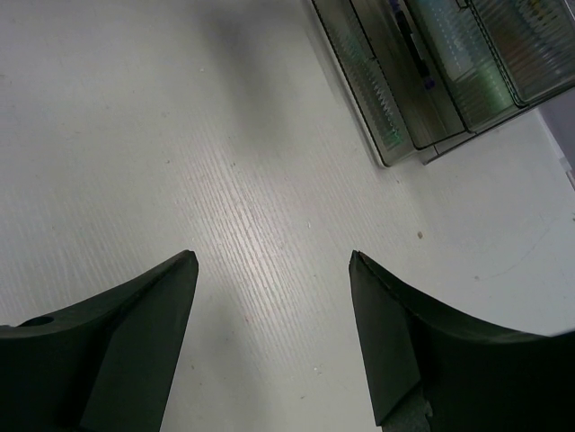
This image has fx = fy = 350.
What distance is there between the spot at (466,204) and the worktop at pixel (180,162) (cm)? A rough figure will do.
That's roughly 28 cm.
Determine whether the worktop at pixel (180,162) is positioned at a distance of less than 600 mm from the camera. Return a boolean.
True
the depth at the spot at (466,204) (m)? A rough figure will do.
Close to 0.36 m.
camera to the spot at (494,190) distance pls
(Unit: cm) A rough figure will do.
37 cm, roughly.
